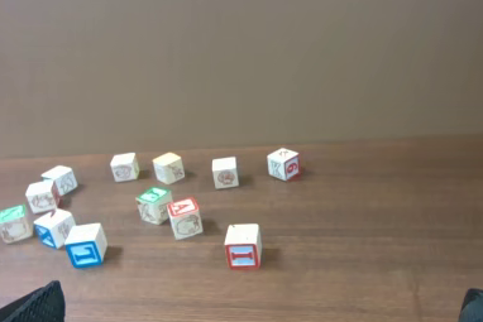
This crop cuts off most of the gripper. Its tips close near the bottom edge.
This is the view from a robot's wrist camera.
Where does the blue-printed cube seen at column 56, row 222 sit, left or right, with respect to the gripper? Tell me briefly.
Left, I think.

Forward distance along the tool axis, fingertips to the blue-printed cube seen at column 56, row 222? A rough figure will do. Tell me briefly.
Roughly 30 centimetres.

